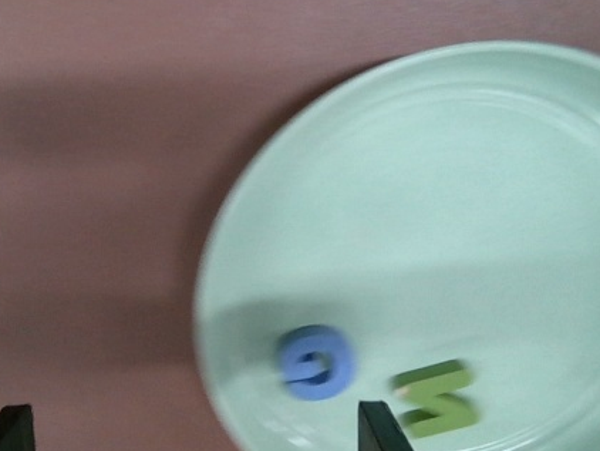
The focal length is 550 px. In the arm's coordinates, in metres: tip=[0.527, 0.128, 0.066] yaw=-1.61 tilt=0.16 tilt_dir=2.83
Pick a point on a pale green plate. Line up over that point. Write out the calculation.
Pale green plate: pixel (471, 205)
Going straight down, the gripper lands at: (207, 340)
Error right in the picture ≈ 0.101 m
Error up in the picture ≈ 0.046 m
Picture right, in the arm's axes = (cos(yaw), sin(yaw)) = (cos(-1.61), sin(-1.61)) = (-0.039, -0.999)
Picture up, in the arm's axes = (-sin(yaw), cos(yaw)) = (0.999, -0.039)
Move = error right * picture right + error up * picture up = 0.101 * (-0.039, -0.999) + 0.046 * (0.999, -0.039) = (0.042, -0.103) m
New position = tip + move = (0.527, 0.128) + (0.042, -0.103) = (0.569, 0.025) m
Distance to move = sqrt(0.042^2 + (-0.103)^2) = 0.111 m
Lined up before moving (within 0.02 m)? 0.111 >= 0.02, so no
